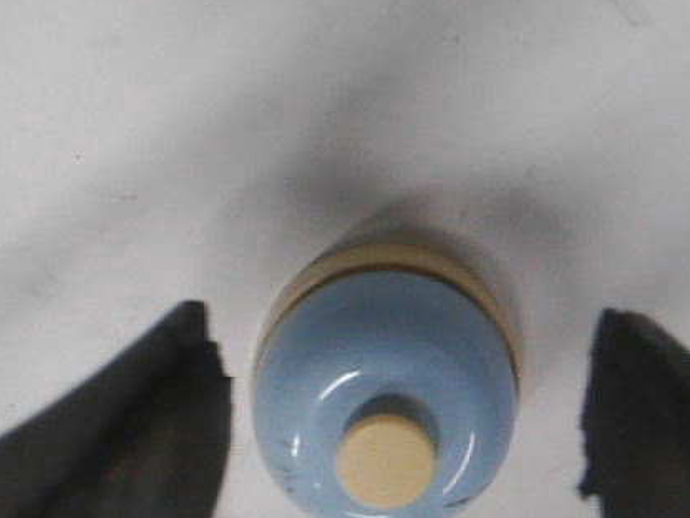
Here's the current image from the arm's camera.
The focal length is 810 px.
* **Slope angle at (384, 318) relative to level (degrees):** 48
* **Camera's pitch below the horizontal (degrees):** 74
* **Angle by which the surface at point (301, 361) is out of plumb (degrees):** 59
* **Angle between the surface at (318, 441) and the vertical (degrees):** 57
